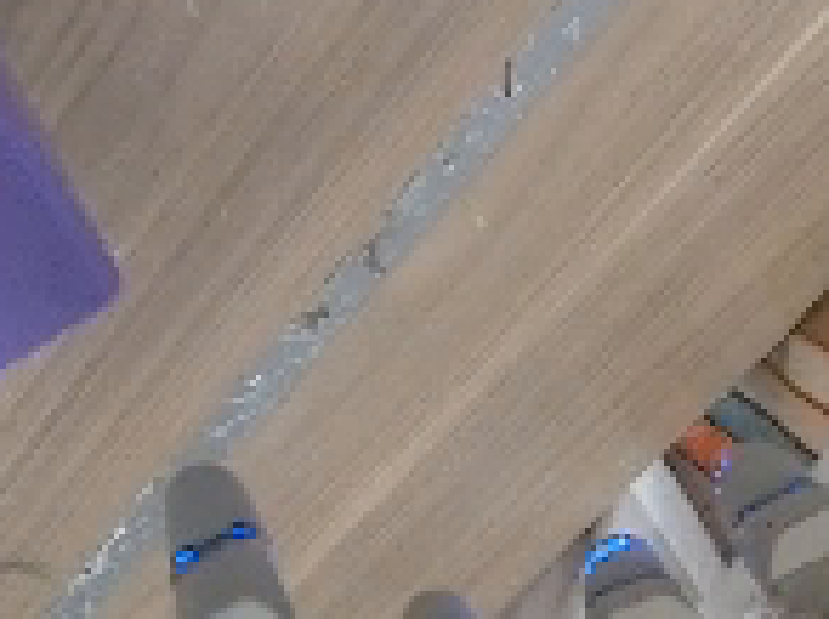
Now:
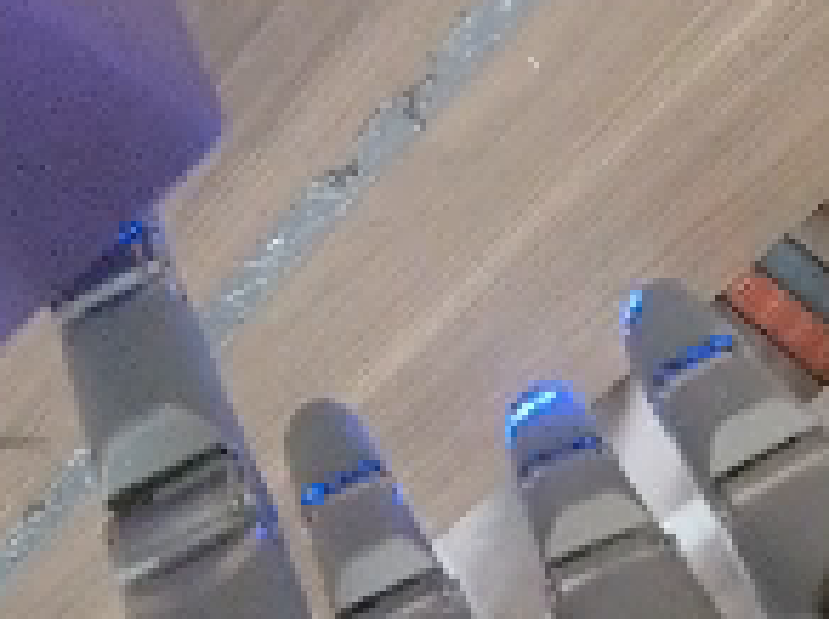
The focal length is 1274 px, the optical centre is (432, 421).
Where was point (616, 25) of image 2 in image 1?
[549, 189]
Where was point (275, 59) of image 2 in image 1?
[251, 216]
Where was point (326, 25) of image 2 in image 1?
[295, 185]
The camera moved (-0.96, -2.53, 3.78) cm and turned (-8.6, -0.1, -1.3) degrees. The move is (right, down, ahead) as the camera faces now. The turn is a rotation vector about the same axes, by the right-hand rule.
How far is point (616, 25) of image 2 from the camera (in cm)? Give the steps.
Same point in image 1: (549, 189)
Lens distortion: small, but non-square pixels can throw off triangulation
Depth ≈ 32.7 cm
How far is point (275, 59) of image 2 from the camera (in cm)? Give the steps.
Same point in image 1: (251, 216)
Lens distortion: small, but non-square pixels can throw off triangulation
Depth ≈ 27.1 cm
